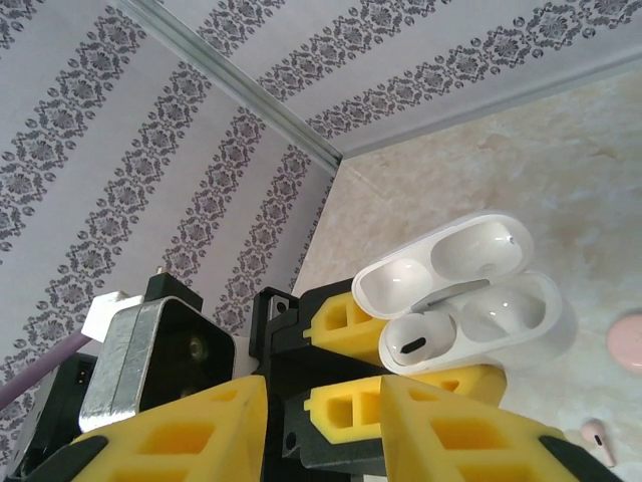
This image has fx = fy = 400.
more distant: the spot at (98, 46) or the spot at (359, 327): spot at (98, 46)
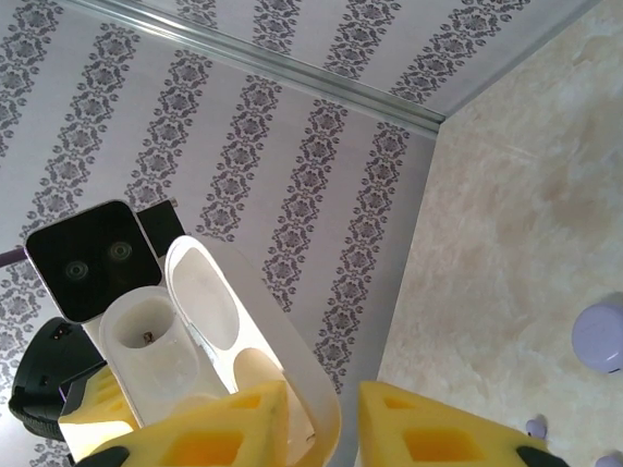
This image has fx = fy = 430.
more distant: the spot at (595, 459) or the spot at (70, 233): spot at (595, 459)
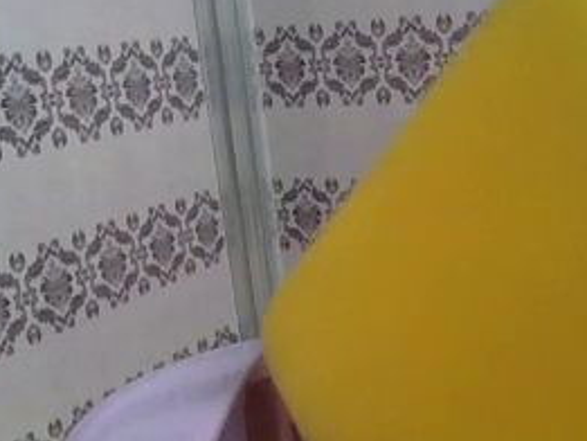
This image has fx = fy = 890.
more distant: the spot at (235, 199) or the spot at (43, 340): spot at (235, 199)
